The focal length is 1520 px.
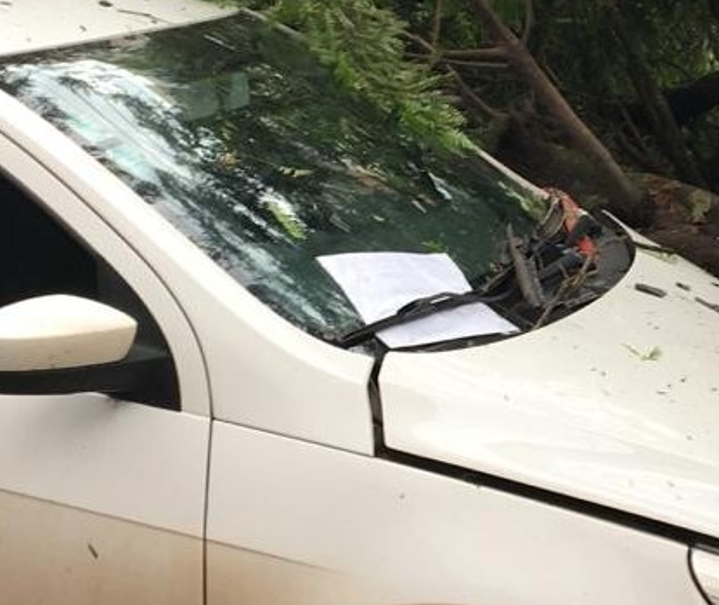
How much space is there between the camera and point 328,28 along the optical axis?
3.67 metres

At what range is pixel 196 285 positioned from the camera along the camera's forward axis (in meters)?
2.67

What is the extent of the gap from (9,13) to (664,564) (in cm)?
181

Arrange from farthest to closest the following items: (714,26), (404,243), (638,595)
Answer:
(714,26), (404,243), (638,595)

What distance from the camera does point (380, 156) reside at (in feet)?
11.2

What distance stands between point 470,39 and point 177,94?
199 centimetres

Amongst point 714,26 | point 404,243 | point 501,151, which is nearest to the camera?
point 404,243

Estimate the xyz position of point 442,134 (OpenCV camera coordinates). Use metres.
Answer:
(0.20, -0.40, 3.62)

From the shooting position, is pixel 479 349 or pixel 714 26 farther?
pixel 714 26

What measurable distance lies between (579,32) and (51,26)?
275 centimetres

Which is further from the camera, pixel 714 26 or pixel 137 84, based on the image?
pixel 714 26

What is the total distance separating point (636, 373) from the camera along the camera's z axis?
9.16 feet

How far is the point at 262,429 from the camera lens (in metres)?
2.58

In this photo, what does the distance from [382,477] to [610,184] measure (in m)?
2.11

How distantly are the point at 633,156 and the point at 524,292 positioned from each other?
2446mm

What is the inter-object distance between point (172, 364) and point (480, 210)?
40.5 inches

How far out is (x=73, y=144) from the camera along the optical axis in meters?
2.81

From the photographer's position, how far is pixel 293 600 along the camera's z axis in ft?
8.32

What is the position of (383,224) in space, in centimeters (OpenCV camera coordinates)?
(5, -16, 315)

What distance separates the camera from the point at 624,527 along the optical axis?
2420 millimetres

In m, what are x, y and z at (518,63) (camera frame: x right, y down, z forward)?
(0.46, -0.70, 4.40)

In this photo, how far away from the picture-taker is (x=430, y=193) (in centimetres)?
338

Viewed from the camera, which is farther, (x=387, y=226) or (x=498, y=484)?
(x=387, y=226)
